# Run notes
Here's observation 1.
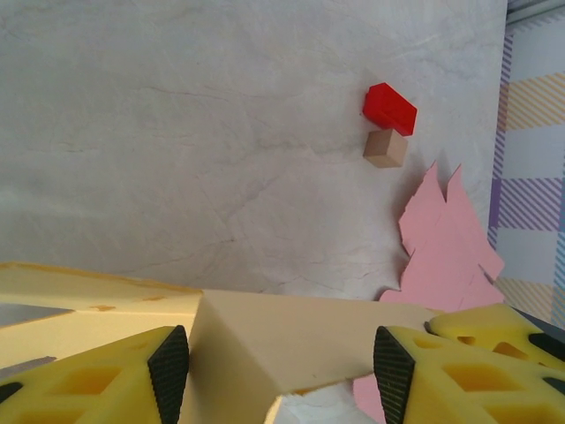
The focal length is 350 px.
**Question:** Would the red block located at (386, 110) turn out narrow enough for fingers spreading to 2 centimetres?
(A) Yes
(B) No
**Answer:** (B)

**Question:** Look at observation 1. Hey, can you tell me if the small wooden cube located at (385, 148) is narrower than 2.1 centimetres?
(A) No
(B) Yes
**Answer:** (A)

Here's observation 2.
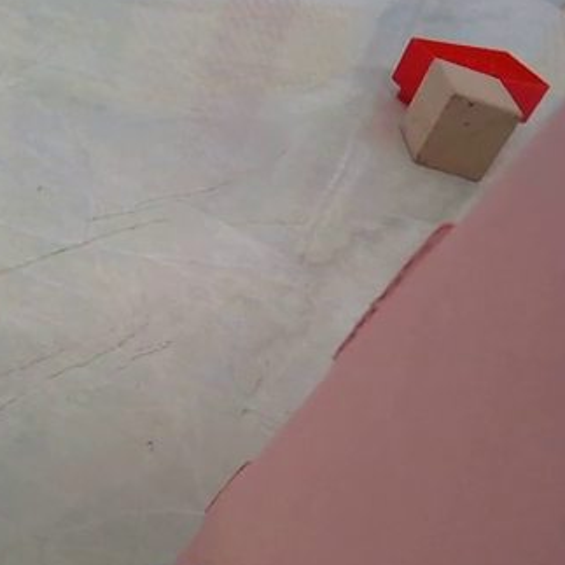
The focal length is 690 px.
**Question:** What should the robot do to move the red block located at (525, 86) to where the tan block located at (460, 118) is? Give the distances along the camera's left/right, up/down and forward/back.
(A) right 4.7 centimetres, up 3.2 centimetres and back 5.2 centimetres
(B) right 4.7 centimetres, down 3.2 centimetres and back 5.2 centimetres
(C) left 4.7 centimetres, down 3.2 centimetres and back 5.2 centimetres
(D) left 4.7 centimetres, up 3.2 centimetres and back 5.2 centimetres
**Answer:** (C)

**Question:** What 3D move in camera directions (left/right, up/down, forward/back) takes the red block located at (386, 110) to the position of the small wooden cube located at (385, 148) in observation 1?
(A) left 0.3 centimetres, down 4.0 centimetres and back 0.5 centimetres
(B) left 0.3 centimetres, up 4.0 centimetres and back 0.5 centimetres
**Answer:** (A)

